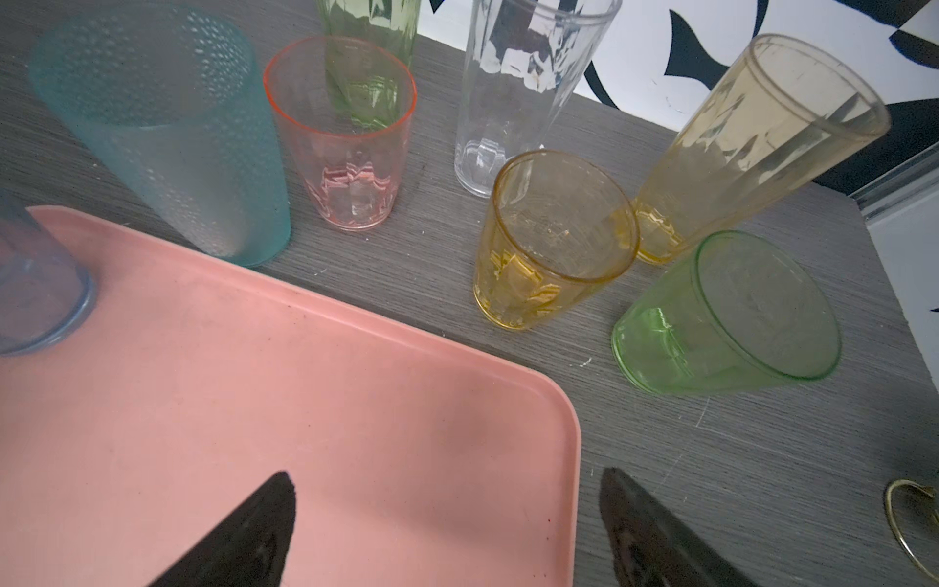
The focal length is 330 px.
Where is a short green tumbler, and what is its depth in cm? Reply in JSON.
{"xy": [676, 343], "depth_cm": 19.1}
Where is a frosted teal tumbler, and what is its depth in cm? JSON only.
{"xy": [145, 74], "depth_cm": 16.5}
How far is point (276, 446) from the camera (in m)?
0.184
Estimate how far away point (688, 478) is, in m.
0.219
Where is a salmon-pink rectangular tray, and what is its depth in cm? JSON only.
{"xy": [220, 377], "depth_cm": 19.3}
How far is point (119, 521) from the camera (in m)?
0.159
